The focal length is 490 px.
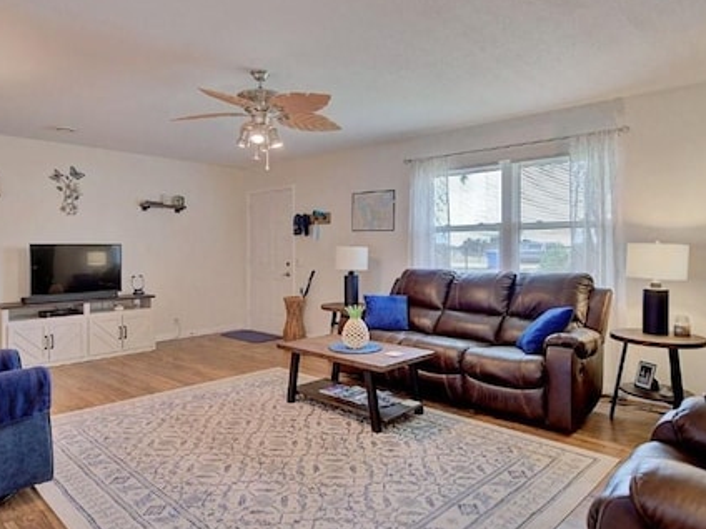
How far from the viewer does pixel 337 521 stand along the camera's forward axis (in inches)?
86.6

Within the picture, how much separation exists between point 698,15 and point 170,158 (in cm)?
559

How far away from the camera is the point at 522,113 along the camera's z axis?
447cm

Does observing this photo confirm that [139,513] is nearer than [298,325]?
Yes

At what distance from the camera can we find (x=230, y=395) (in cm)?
397

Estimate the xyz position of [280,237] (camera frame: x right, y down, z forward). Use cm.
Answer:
(-105, -40, 688)

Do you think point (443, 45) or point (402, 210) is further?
point (402, 210)

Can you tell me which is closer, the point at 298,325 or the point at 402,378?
the point at 402,378

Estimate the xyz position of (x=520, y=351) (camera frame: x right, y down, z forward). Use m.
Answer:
(1.21, 0.63, 3.67)

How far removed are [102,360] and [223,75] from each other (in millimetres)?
3561

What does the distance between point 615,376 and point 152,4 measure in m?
4.30

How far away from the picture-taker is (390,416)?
3.32 meters

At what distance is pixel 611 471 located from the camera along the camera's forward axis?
2752 mm

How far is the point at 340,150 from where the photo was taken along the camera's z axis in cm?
601

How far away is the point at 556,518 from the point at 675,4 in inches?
98.8

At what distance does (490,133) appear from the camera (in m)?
4.80

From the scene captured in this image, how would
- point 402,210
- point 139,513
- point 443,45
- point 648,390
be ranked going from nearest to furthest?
1. point 139,513
2. point 443,45
3. point 648,390
4. point 402,210

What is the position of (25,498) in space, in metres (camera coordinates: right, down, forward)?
(-1.61, 1.15, 2.33)

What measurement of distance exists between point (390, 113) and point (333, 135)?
3.22 ft

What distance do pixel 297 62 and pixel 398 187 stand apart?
2671 mm

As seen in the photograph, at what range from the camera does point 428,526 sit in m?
2.19

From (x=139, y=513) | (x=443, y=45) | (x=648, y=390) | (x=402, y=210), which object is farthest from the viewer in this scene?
(x=402, y=210)

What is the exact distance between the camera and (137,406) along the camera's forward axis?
3654 millimetres
